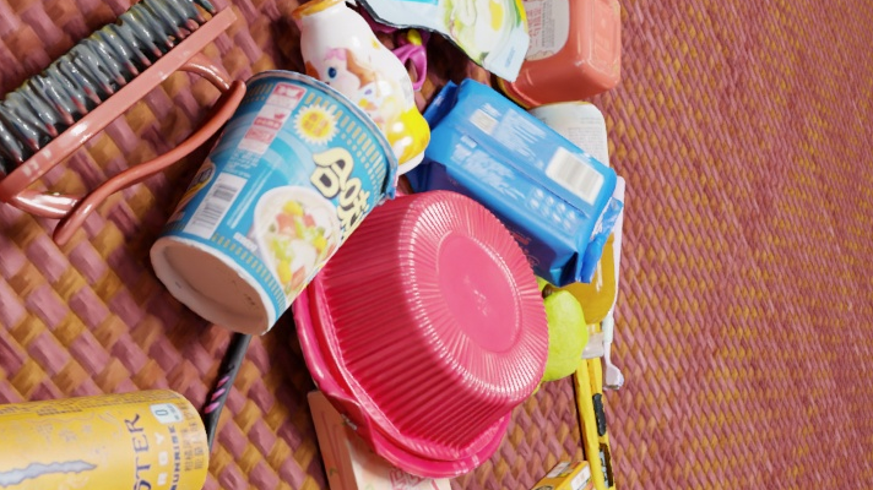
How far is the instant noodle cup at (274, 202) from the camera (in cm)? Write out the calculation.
Edges: (344, 96), (214, 324)
Real span ≈ 13.4 cm
Span in pixels = √((344 − 214)² + (324 − 96)²) = 262 px
Focal length ≈ 1130 px
Depth = focal length × real span / span in pixels = 1130 × 13.4 / 262 = 57.8 cm
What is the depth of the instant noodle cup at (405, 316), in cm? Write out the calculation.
Edges: (326, 262), (503, 438)
Real span ≈ 14.9 cm
Span in pixels = √((503 − 326)² + (438 − 262)²) = 250 px
Depth = focal length × real span / span in pixels = 1130 × 14.9 / 250 = 67.3 cm
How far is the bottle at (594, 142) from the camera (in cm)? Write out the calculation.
Edges: (551, 103), (607, 358)
Real span ≈ 19.5 cm
Span in pixels = √((607 − 551)² + (358 − 103)²) = 261 px
Depth = focal length × real span / span in pixels = 1130 × 19.5 / 261 = 84.4 cm
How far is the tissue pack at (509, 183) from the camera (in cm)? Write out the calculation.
Edges: (425, 114), (607, 239)
Real span ≈ 15.0 cm
Span in pixels = √((607 − 425)² + (239 − 114)²) = 221 px
Depth = focal length × real span / span in pixels = 1130 × 15.0 / 221 = 76.7 cm
